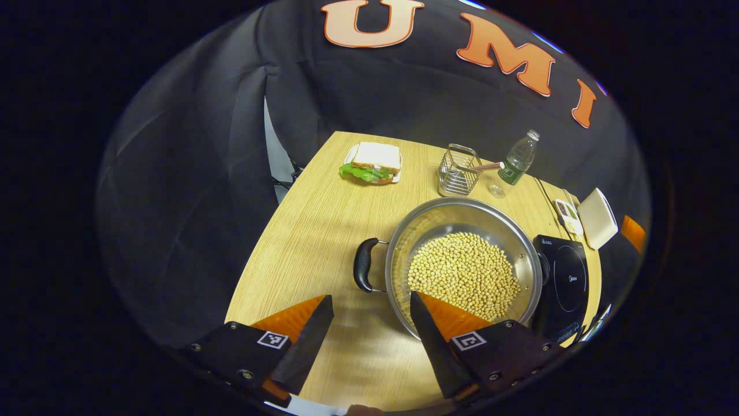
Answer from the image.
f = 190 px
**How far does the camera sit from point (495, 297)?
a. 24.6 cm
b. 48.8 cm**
a

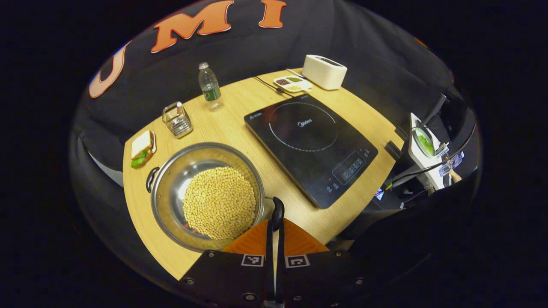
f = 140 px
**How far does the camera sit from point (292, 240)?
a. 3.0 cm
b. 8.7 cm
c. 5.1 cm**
b

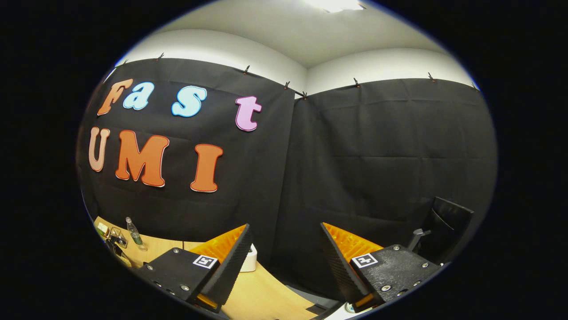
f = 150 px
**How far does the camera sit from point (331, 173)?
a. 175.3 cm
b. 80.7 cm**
b

